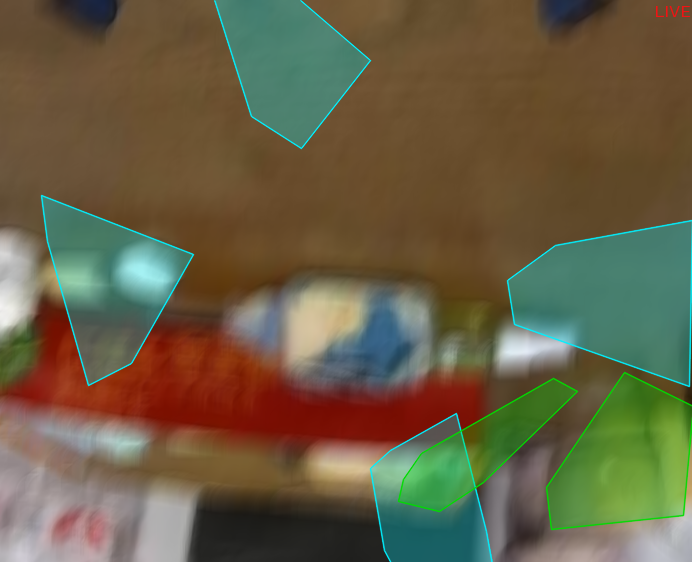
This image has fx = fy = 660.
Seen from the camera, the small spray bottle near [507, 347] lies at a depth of thirteen inches.
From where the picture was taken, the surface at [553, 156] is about nine inches away.
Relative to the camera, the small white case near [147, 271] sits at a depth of twelve inches.
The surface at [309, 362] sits twelve inches from the camera.
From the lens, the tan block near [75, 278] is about thirteen inches away.
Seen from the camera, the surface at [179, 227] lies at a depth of eleven inches.
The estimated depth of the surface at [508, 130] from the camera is eight inches.
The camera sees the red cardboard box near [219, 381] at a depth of fourteen inches.
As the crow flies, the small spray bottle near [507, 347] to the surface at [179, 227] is seven inches.
